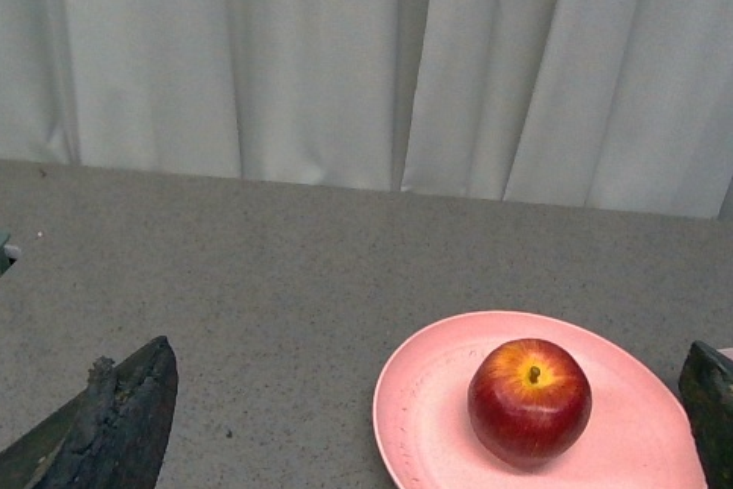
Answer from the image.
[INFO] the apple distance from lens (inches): 15.0
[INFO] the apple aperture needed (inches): 3.2
